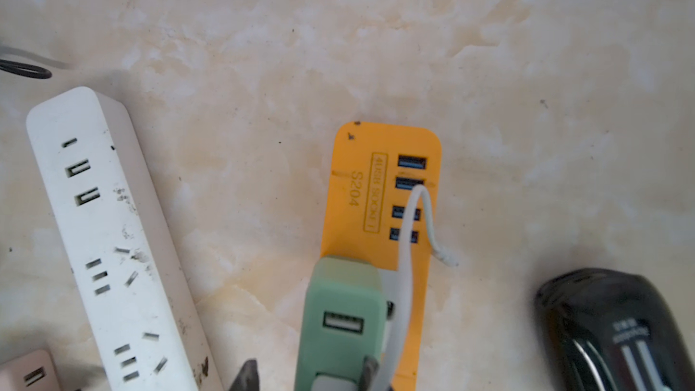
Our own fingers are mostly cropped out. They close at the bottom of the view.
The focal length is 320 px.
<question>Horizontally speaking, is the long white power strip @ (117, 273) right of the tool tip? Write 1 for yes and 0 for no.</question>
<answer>0</answer>
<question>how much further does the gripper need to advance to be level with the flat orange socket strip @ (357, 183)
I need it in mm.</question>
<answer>74mm</answer>
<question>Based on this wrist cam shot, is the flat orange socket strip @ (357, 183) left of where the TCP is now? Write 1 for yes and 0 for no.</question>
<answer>0</answer>
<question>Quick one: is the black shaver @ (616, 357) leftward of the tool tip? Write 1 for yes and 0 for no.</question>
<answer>0</answer>
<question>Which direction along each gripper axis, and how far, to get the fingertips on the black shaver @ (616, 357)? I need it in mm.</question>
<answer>133mm to the right, then 31mm down, then 35mm forward</answer>
